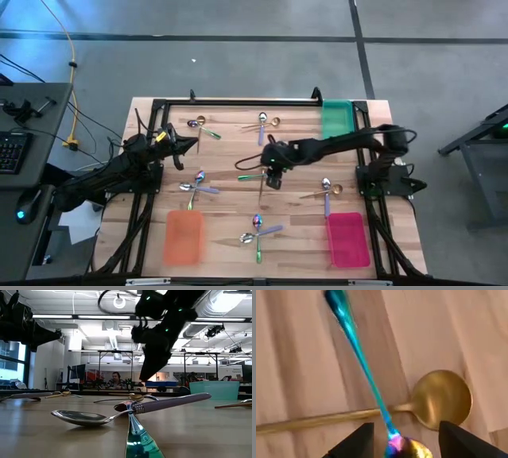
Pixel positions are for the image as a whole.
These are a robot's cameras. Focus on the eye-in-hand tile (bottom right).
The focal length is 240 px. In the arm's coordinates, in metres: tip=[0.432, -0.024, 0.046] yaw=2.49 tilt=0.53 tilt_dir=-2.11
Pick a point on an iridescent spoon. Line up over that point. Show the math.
Iridescent spoon: pixel (398, 457)
Going straight down, the gripper lands at: (405, 431)
Offset right in the image ~ -0.005 m
Offset up in the image ~ -0.015 m
Image right, in the arm's axes = (cos(yaw), sin(yaw)) = (cos(2.49), sin(2.49)) = (-0.795, 0.606)
Image up, in the arm's axes = (-sin(yaw), cos(yaw)) = (-0.606, -0.795)
Move = offset right * image right + offset up * image up = -0.005 * (-0.795, 0.606) + (-0.015) * (-0.606, -0.795) = (0.013, 0.009) m
Goal = tip + move = (0.432, -0.024) + (0.013, 0.009) = (0.445, -0.015) m
Length of the move = sqrt(0.013**2 + 0.009**2) = 0.016 m
Already lined up (within 0.02 m)? 0.016 < 0.02, so yes
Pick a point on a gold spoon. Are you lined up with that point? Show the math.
Gold spoon: pixel (440, 399)
Going straight down, the gripper lands at: (405, 431)
Offset right in the image ~ 0.022 m
Offset up in the image ~ 0.021 m
Image right, in the arm's axes = (cos(yaw), sin(yaw)) = (cos(2.49), sin(2.49)) = (-0.795, 0.606)
Image up, in the arm's axes = (-sin(yaw), cos(yaw)) = (-0.606, -0.795)
Move = offset right * image right + offset up * image up = 0.022 * (-0.795, 0.606) + 0.021 * (-0.606, -0.795) = (-0.030, -0.003) m
Goal = tip + move = (0.432, -0.024) + (-0.030, -0.003) = (0.402, -0.027) m
Length of the move = sqrt((-0.030)**2 + (-0.003)**2) = 0.030 m
Lined up (within 0.02 m)? 0.030 >= 0.02, so no
